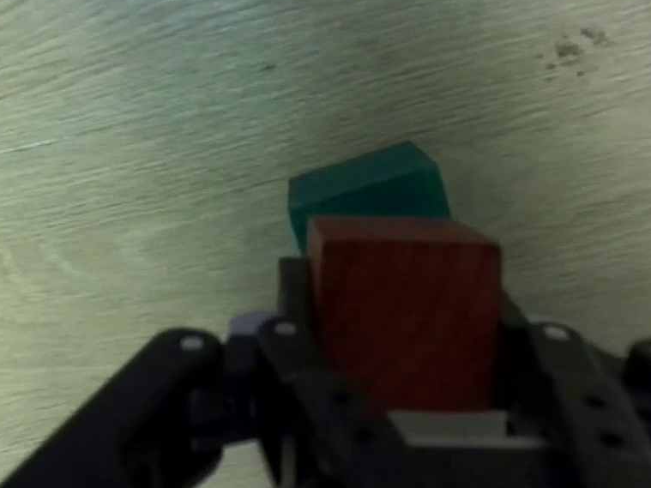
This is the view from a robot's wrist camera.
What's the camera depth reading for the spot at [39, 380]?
~0.273 meters
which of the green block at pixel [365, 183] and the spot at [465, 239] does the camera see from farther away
the green block at pixel [365, 183]
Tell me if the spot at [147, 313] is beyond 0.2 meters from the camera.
yes
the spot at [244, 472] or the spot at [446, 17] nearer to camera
the spot at [446, 17]
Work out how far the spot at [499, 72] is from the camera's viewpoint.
~0.243 meters
